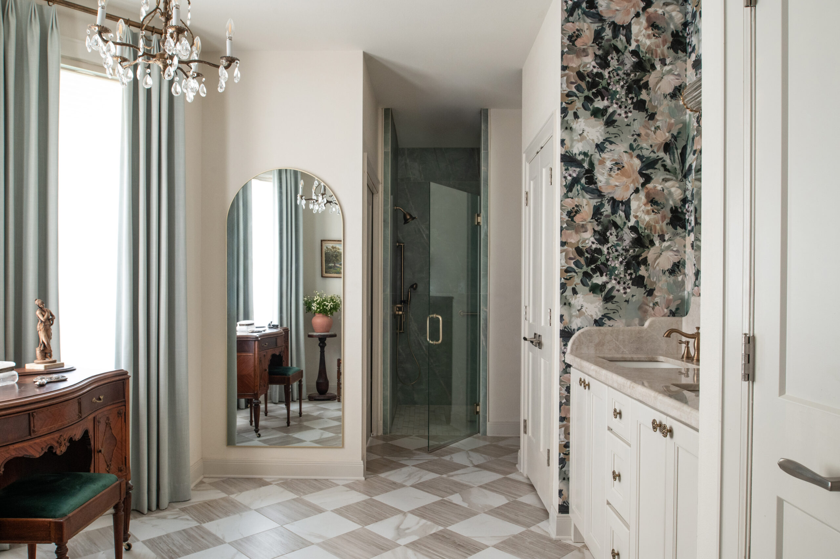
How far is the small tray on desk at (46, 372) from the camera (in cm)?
206.6
